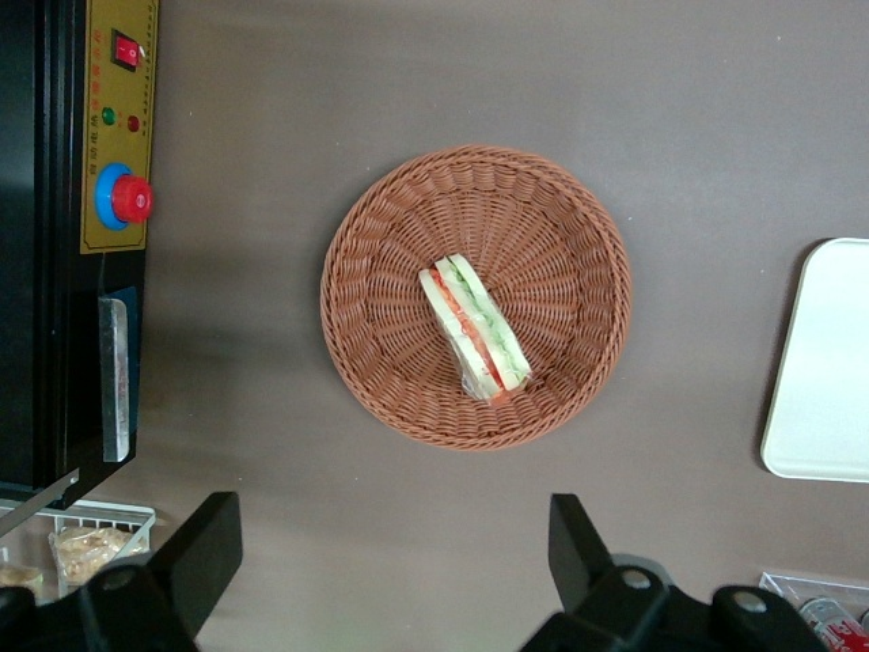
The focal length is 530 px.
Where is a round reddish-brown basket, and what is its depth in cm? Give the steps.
Pixel: (357, 270)
Opposite edges: (320, 285), (629, 311)
Size in pixels = sqrt((629 - 320)**2 + (311 - 285)**2) = 310 px
Actual size ~ 29.3 cm
Distance from the camera = focal length * actual size / size in pixels = 530 * 29.3 / 310 = 50.1 cm
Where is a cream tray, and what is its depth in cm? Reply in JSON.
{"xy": [820, 360], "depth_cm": 55.9}
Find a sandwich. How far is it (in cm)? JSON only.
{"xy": [475, 326], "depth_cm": 47.3}
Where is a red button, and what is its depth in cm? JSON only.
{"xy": [117, 198], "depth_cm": 45.0}
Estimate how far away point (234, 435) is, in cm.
60.0
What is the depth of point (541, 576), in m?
0.636
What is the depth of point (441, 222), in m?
0.525
